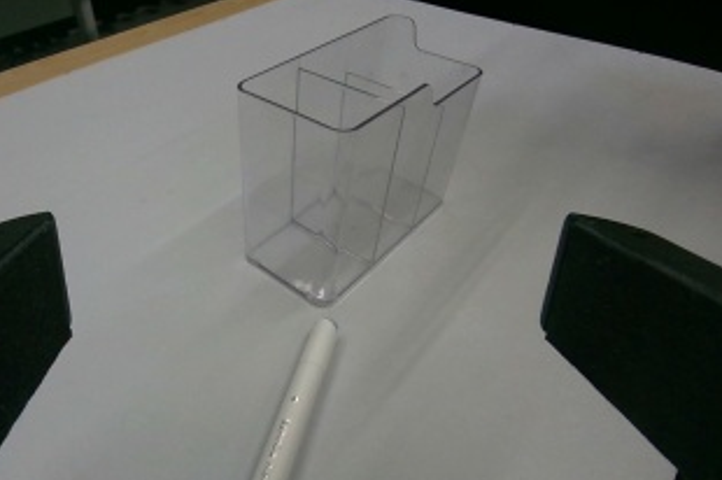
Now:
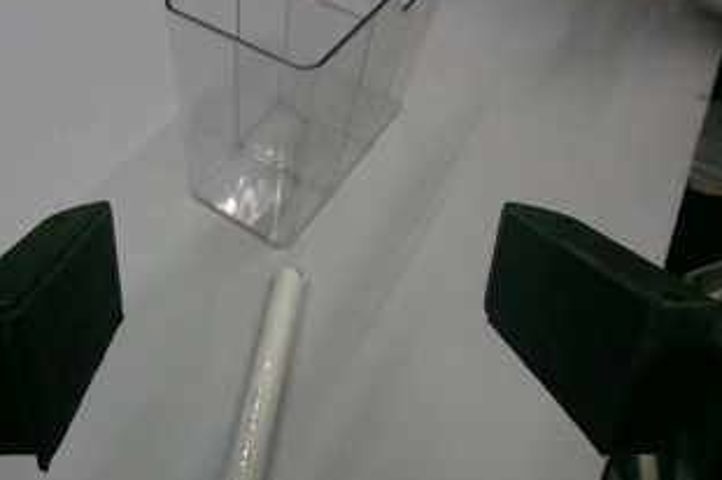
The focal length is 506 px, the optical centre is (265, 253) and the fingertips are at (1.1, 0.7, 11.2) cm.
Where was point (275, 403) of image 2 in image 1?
[301, 435]
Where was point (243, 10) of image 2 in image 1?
[300, 96]
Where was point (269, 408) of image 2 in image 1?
[295, 438]
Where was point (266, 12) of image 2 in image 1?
[320, 97]
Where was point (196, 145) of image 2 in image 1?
[254, 215]
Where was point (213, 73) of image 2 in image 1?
[275, 163]
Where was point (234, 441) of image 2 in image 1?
[257, 466]
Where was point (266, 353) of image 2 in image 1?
[297, 388]
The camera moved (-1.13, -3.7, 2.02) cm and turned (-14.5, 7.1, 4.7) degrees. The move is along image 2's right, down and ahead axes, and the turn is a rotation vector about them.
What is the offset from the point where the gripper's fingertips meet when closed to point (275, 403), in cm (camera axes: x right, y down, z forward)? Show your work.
Same point in image 1: (301, 435)
Lens distortion: small
Corrected for the turn = (301, 435) rotated by (14.5, -7.1, -4.7) degrees = (247, 299)
Disparity in y = 299 - 403 = -104 px
Pixels from centre = 299 - 253 = 46 px
Depth = (focal length * move down - pixels from centre * move ahead) / disparity = (506 * (-3.7) - 46 * 2.02) / (-104) = (-1872.2 - 92.92) / (-104) = -1965.12 / (-104) = 18.9 cm
Right of the camera = (x - centre x) * depth / focal length = (275 - 265) * 18.9 / 506 = 0.4 cm
Down from the camera = (y - centre y) * depth / focal length = (403 - 253) * 18.9 / 506 = 5.6 cm
Offset = (right, down, depth) - fingertips = (0.4, 5.6, 18.9) - (1.1, 0.7, 11.2) = (-0.7, 4.9, 7.7) cm
Between the fingers? no
